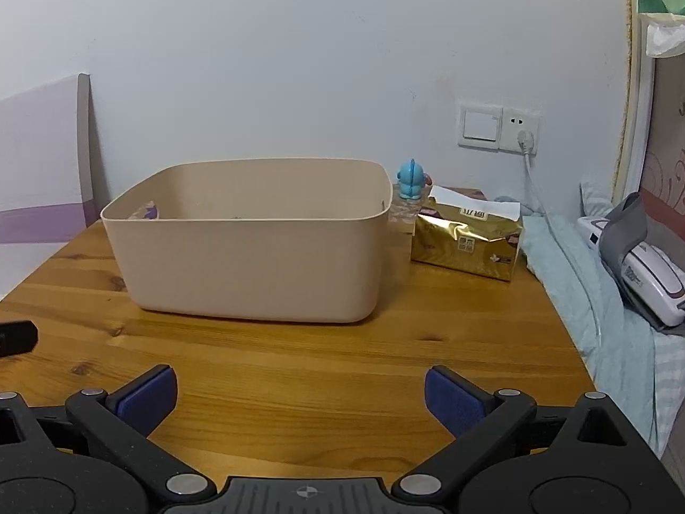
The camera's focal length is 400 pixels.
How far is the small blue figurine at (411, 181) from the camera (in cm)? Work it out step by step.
Real size ≈ 7.4 cm
Endpoints: (411, 158), (411, 199)
Size in pixels = 199 - 158 = 41 px
Depth = focal length × real size / size in pixels = 400 × 7.4 / 41 = 72.2 cm
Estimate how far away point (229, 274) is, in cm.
36.2
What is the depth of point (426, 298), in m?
0.427
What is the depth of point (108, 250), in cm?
57.1
